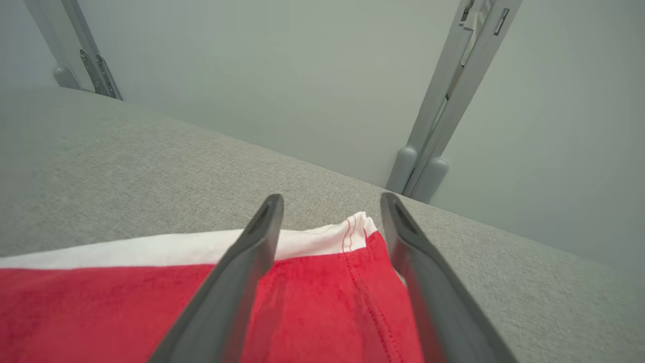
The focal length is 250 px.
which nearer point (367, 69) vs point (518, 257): point (518, 257)
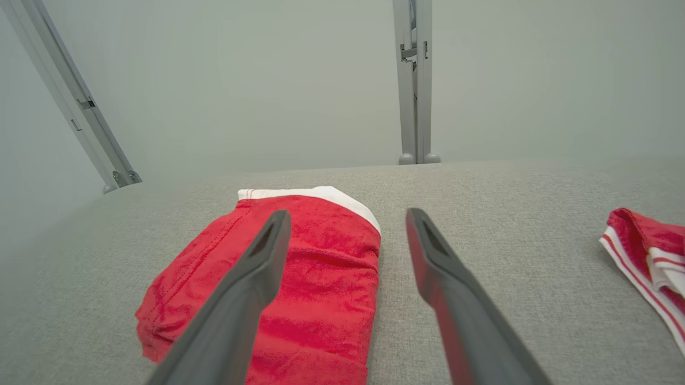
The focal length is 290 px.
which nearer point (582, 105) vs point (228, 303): point (228, 303)
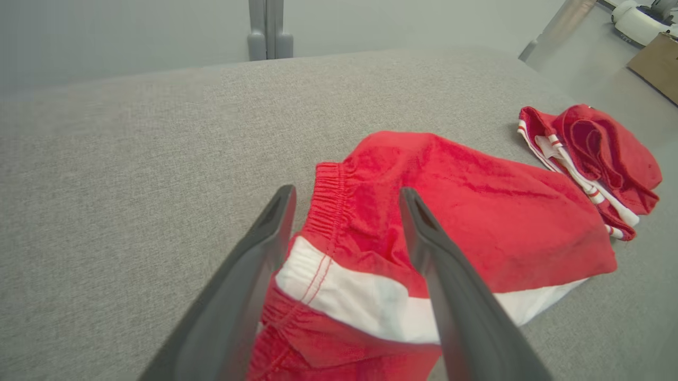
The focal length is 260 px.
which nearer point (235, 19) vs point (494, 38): point (235, 19)
